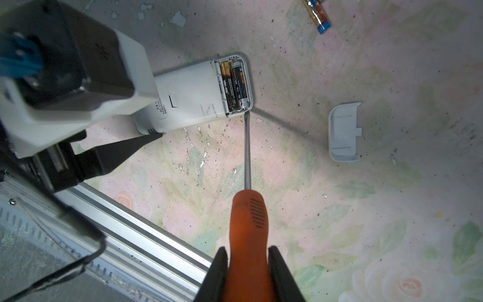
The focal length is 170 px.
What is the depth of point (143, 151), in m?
0.21
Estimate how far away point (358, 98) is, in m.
0.18
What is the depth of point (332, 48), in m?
0.17
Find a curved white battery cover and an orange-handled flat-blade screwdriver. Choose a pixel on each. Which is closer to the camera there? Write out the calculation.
Curved white battery cover: pixel (344, 131), depth ~ 18.2 cm
Orange-handled flat-blade screwdriver: pixel (249, 285), depth ~ 6.6 cm
Comparison: 6.6 < 18.2
Answer: orange-handled flat-blade screwdriver
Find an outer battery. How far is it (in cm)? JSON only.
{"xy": [240, 87], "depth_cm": 17.7}
